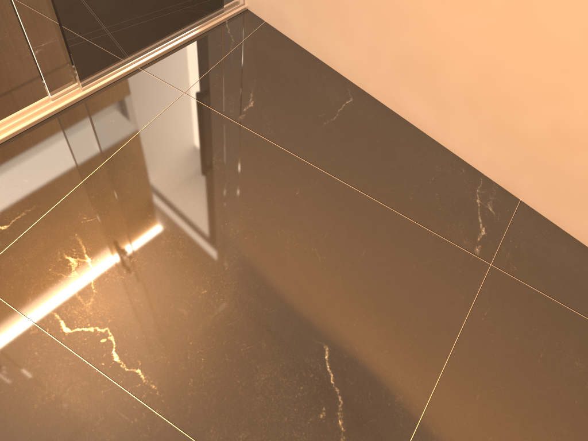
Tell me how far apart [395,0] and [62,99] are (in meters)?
1.28

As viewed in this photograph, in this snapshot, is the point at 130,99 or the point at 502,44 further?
the point at 130,99

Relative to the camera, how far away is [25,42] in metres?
2.09

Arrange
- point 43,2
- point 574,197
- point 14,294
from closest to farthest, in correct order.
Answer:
point 14,294, point 43,2, point 574,197

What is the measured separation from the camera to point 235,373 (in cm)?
147

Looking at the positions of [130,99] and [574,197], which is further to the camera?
[130,99]

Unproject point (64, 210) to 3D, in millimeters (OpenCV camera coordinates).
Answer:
(-763, -33, 1693)

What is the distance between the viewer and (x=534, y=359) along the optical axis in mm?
1592

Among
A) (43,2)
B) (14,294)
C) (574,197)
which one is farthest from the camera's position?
(574,197)

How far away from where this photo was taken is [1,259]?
158 centimetres

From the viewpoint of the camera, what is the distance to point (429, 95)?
6.36 ft

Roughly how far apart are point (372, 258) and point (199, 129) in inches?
32.2

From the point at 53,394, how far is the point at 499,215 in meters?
1.58

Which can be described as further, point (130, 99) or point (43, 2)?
point (130, 99)

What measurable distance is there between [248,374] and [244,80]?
47.7 inches

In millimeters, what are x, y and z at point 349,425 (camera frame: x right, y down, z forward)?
(155, 575, 1426)

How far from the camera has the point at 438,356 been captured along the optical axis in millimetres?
1563

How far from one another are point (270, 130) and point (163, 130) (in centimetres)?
41

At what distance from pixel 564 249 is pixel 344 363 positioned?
0.94m

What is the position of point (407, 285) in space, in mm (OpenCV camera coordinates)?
(377, 215, 1683)

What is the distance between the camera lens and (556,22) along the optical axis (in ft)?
4.81

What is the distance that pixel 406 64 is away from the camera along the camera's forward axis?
192 centimetres

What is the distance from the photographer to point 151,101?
1993 mm
